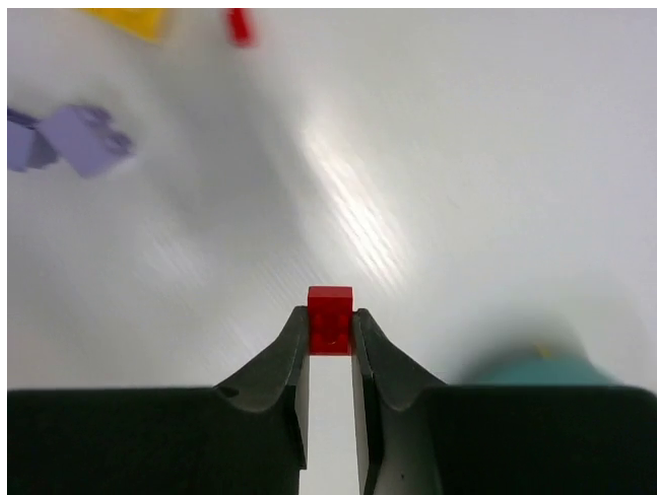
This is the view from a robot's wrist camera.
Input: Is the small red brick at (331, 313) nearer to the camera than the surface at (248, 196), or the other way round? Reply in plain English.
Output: The small red brick at (331, 313) is nearer the lens.
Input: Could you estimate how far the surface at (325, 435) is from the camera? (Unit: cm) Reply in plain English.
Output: Looks like 30 centimeters.
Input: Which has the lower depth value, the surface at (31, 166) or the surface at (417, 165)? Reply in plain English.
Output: The surface at (31, 166) is nearer.
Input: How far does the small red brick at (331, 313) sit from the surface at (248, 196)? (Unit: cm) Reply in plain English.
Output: It comes to 13 centimeters.
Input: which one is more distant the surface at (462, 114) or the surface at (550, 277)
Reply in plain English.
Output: The surface at (550, 277).
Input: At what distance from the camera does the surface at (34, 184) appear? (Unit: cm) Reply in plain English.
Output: The surface at (34, 184) sits about 22 centimeters away.
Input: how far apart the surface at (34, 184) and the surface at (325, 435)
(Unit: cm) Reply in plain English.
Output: Just about 25 centimeters.
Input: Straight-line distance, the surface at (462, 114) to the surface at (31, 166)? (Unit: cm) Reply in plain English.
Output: Best guess: 23 centimeters.
